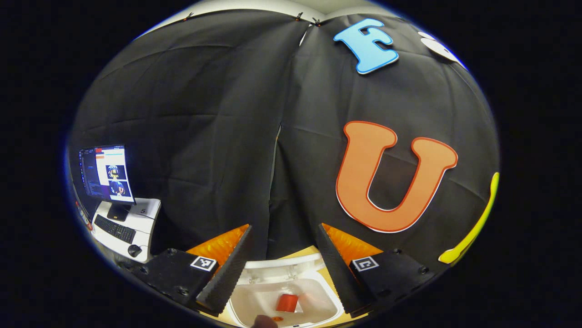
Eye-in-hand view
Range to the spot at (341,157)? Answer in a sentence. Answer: It's roughly 403 mm from the lens.
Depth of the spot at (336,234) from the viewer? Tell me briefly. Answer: 118 mm from the camera.
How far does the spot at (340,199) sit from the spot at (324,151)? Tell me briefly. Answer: About 174 mm.
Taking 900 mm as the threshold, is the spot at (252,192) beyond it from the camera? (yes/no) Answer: No
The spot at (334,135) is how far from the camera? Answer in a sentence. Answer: Its depth is about 417 mm.
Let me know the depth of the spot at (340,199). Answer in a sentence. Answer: It's about 404 mm away.
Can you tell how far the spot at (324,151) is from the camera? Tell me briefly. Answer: Approximately 445 mm.
